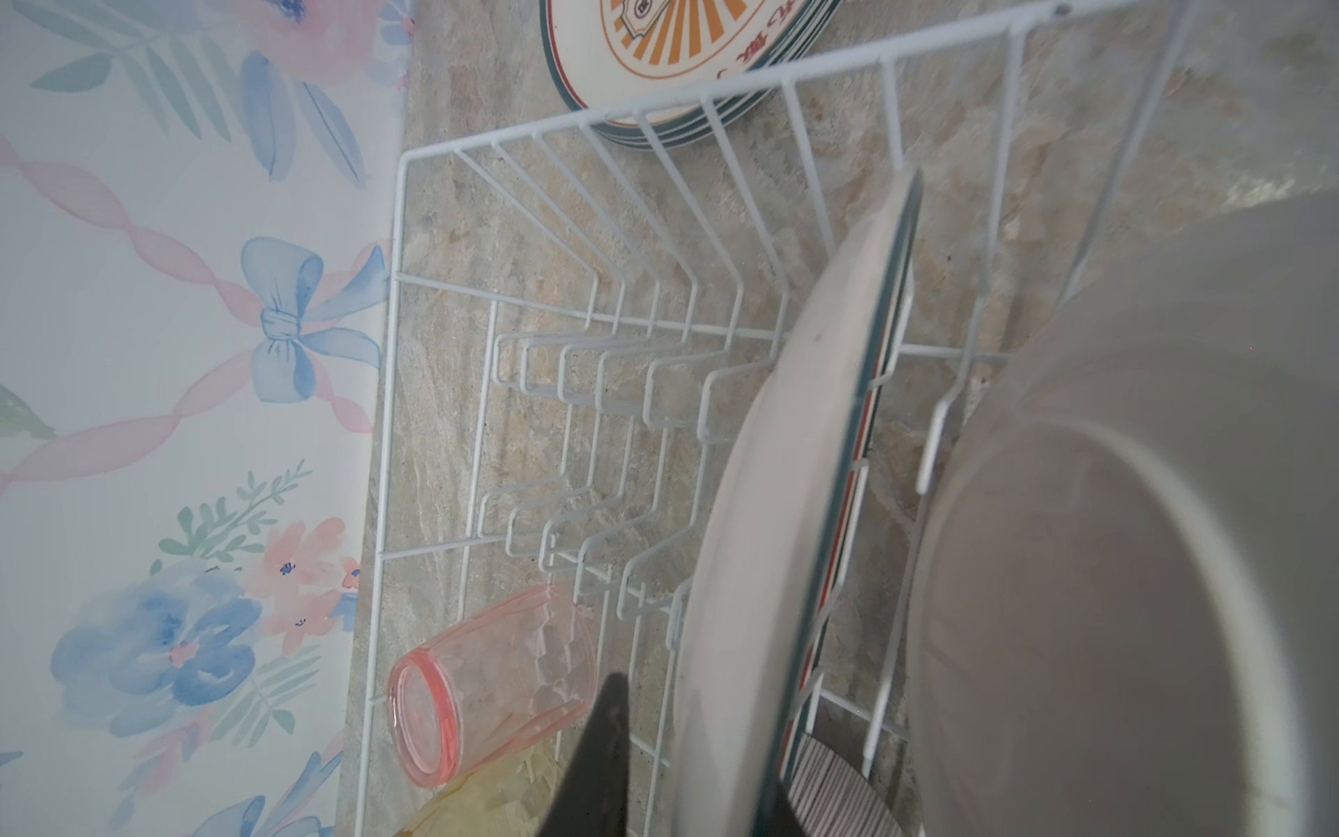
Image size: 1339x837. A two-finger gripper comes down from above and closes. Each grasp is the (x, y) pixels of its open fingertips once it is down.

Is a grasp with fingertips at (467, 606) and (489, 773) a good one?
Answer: Yes

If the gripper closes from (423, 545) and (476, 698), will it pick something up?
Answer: No

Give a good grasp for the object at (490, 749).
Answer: [[448, 609], [501, 781]]

